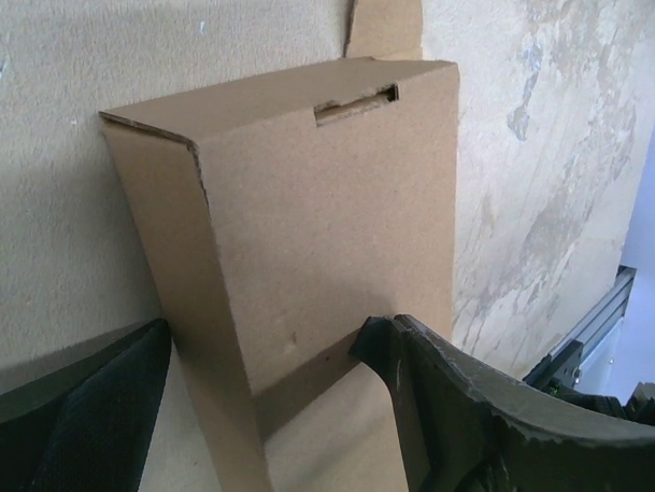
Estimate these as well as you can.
Please give distance of the point at (375, 81) from the point at (593, 369). Report lengths in cm. Answer: 64.4
distance from camera to the point at (648, 409) (cm)? Answer: 20.5
Find the depth of the point at (11, 460). Report lengths in cm. Answer: 6.7
What distance separates the point at (648, 409) from the point at (11, 460) (cm)? Answer: 23.6
Less than 8 cm from the camera: is that where the point at (411, 406) is? Answer: no
How far away does the point at (593, 369) sit from the point where this was shot (cm)? Answer: 62.9
